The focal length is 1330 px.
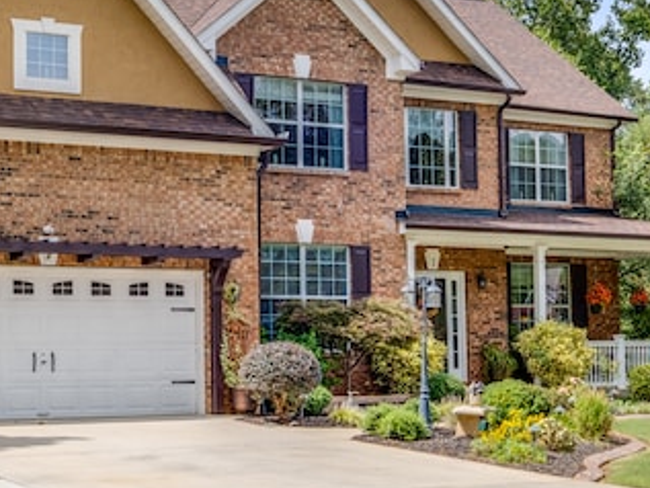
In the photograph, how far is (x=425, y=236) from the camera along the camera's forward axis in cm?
2435

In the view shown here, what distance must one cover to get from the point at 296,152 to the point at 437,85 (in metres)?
3.51

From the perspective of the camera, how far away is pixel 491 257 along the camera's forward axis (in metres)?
26.5

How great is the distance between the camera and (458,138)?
26.2m

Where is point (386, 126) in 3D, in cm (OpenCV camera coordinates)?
(111, -214, 2413)

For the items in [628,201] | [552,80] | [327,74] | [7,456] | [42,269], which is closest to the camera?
[7,456]

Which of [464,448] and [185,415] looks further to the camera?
[185,415]

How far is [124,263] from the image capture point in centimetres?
2063

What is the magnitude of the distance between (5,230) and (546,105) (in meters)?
12.5

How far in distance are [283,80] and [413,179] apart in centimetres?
375

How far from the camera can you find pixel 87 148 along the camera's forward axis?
66.9 feet

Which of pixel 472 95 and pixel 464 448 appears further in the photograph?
pixel 472 95

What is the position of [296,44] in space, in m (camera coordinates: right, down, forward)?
(-0.51, -3.53, 23.37)

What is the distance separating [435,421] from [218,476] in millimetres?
6956

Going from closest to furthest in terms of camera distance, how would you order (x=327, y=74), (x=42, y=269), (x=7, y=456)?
(x=7, y=456), (x=42, y=269), (x=327, y=74)

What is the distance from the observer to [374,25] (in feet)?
77.5

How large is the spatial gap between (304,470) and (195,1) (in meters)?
12.8

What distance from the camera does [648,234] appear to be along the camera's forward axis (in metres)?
26.6

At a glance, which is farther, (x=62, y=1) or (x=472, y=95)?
(x=472, y=95)

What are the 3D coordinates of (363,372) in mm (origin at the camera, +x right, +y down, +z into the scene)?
(670, 2226, 23207)

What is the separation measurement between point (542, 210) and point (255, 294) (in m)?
8.02

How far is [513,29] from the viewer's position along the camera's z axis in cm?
3128

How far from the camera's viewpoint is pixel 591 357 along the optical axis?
83.4 feet
